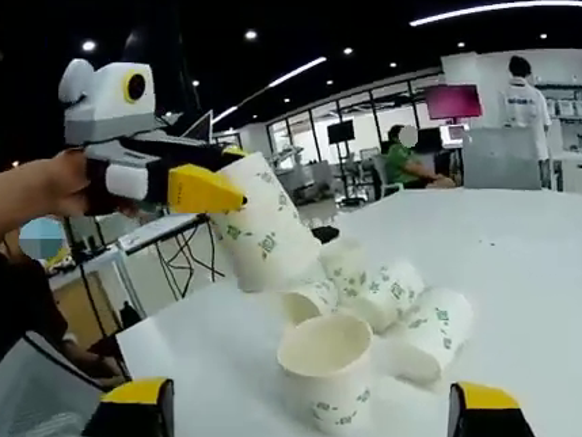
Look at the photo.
Given 4 meters, is pixel (377, 79) nearer the camera than that? True or false?
Answer: false
closer one? pixel (342, 269) / pixel (452, 83)
Answer: Of pixel (342, 269) and pixel (452, 83), the camera is closer to pixel (342, 269).
Tell me whether pixel (300, 109) is closer to the camera than pixel (148, 126). True or false?
Answer: false
Identify the one closer to the camera: pixel (369, 94) or pixel (270, 221).
Answer: Of pixel (369, 94) and pixel (270, 221), the one in front from the camera's view is pixel (270, 221).
dist pixel (369, 94) to pixel (452, 83)?
Answer: Between pixel (369, 94) and pixel (452, 83), the distance is 1.69 meters.
need distance pixel (300, 109) to pixel (270, 221)
Answer: Pixel (300, 109) and pixel (270, 221) are 5.77 meters apart.
